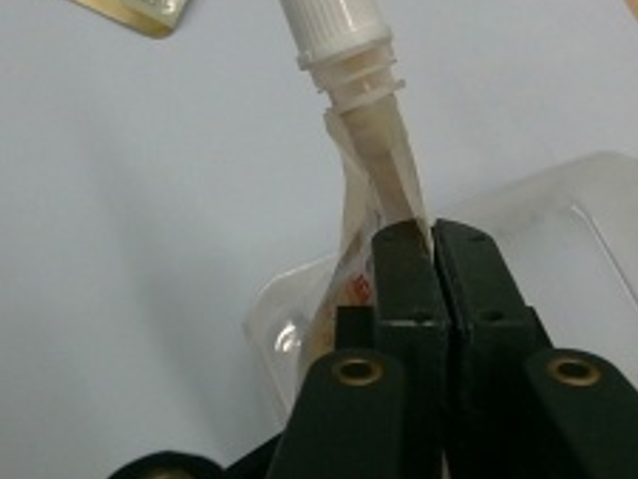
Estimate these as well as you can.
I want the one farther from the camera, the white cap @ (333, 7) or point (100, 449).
point (100, 449)
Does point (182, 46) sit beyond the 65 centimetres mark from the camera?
Nope.
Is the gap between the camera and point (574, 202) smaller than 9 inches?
Nope.
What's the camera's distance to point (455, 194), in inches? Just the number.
13.7
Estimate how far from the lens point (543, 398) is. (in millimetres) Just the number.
64
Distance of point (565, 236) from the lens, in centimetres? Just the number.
34.8
